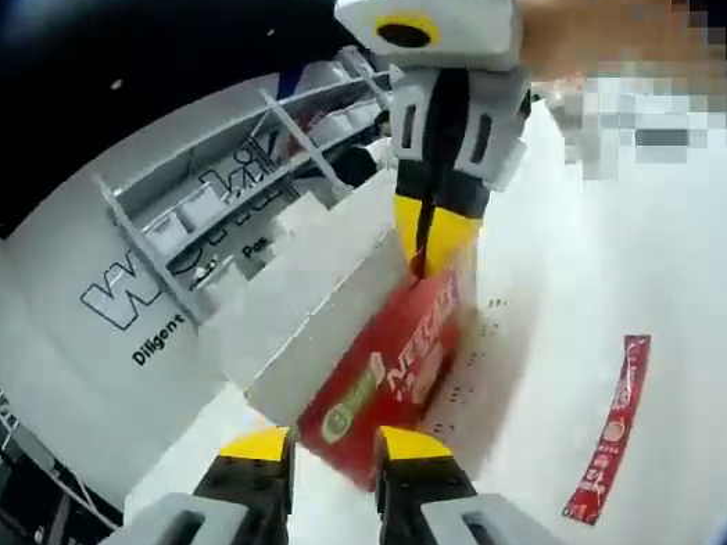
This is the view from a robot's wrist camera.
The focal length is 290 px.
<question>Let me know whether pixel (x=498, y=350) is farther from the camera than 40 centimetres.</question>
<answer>No.</answer>
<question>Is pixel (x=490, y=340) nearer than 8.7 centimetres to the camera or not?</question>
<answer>No.</answer>
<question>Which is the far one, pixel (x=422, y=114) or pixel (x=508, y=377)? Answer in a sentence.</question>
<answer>Of pixel (x=422, y=114) and pixel (x=508, y=377), the camera is farther from pixel (x=508, y=377).</answer>
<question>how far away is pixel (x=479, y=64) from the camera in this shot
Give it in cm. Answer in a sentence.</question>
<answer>Pixel (x=479, y=64) is at a depth of 7.6 centimetres.</answer>
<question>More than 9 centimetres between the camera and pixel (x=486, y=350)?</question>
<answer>Yes.</answer>
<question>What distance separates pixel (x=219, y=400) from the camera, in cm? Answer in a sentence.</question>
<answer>The estimated depth of pixel (x=219, y=400) from the camera is 44.9 centimetres.</answer>
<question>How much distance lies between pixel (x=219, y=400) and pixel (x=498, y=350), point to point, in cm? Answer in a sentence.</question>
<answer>The distance of pixel (x=219, y=400) from pixel (x=498, y=350) is about 47.5 centimetres.</answer>
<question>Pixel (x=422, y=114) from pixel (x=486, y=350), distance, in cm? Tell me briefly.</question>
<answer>Straight-line distance, pixel (x=422, y=114) to pixel (x=486, y=350): 16.3 centimetres.</answer>
